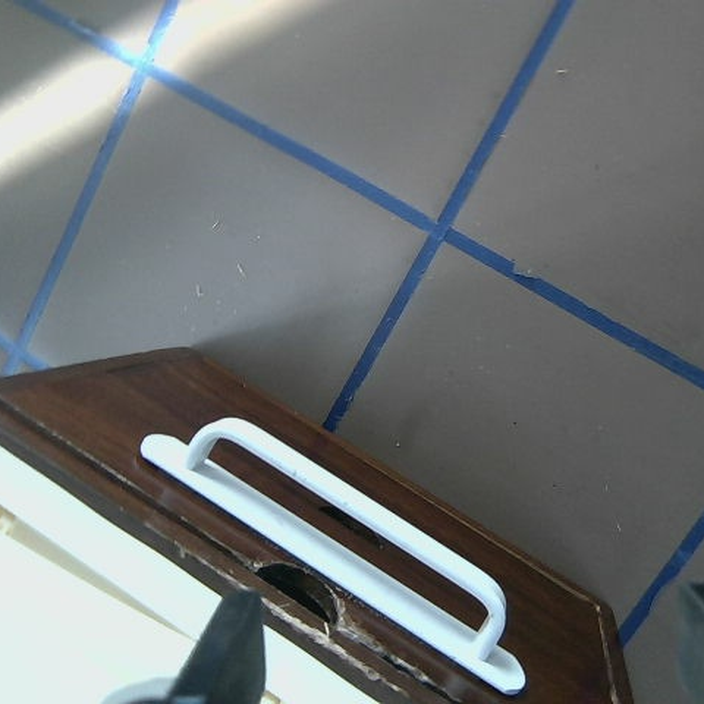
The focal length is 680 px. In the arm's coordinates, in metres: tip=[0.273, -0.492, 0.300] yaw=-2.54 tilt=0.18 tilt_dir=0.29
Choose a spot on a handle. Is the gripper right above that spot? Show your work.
Handle: pixel (473, 649)
Going straight down, the gripper lands at: (512, 419)
Error right in the picture ≈ -0.012 m
Error up in the picture ≈ -0.080 m
Picture right, in the arm's axes = (cos(yaw), sin(yaw)) = (cos(-2.54), sin(-2.54)) = (-0.824, -0.566)
Picture up, in the arm's axes = (-sin(yaw), cos(yaw)) = (0.566, -0.824)
Move = error right × picture right + error up × picture up = -0.012 × (-0.824, -0.566) + (-0.080) × (0.566, -0.824) = (-0.035, 0.073) m
New position = tip + move = (0.273, -0.492) + (-0.035, 0.073) = (0.238, -0.419) m
Length of the move = √((-0.035)² + 0.073²) = 0.081 m
Lined up (within 0.02 m)? 0.081 ≥ 0.02, so no
